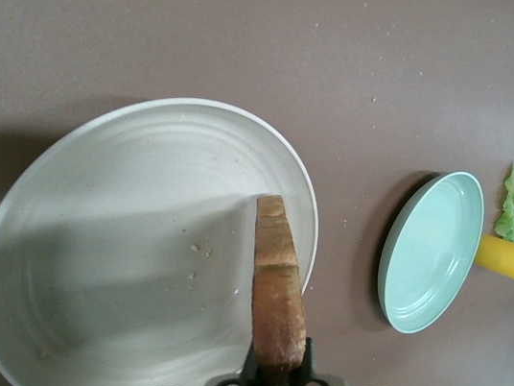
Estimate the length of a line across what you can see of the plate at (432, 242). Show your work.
True span ≈ 19.8 cm
Opposite edges: (396, 328), (462, 172)
Span in the image = √((462 − 396)² + (328 − 172)²) = 169 px
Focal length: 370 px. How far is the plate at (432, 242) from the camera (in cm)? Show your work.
Distance from the camera = focal length × true span ÷ span in the image = 370 × 19.8 ÷ 169 = 43.3 cm
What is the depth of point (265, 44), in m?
0.24
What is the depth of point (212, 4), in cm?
21.4
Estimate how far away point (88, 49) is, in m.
0.18
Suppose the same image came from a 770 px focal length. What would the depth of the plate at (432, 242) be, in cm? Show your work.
Distance from the camera = focal length × true span ÷ span in the image = 770 × 19.8 ÷ 169 = 90.2 cm
